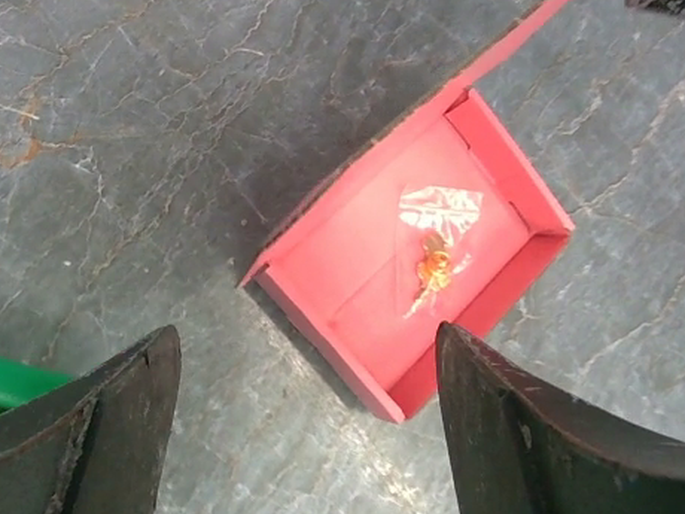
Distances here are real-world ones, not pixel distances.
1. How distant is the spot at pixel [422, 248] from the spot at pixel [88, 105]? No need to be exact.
Roughly 155 millimeters.
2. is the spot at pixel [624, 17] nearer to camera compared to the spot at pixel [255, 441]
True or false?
false
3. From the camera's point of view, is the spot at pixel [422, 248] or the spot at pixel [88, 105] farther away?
The spot at pixel [422, 248], it's more distant.
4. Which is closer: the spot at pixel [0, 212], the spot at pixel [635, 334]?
Pretty sure it's the spot at pixel [0, 212].
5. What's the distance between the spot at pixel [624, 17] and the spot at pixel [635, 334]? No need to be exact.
Just about 180 millimeters.
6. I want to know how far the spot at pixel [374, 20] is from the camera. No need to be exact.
Depth: 279 millimeters.
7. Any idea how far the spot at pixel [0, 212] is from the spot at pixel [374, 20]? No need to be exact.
About 185 millimeters, straight-line.
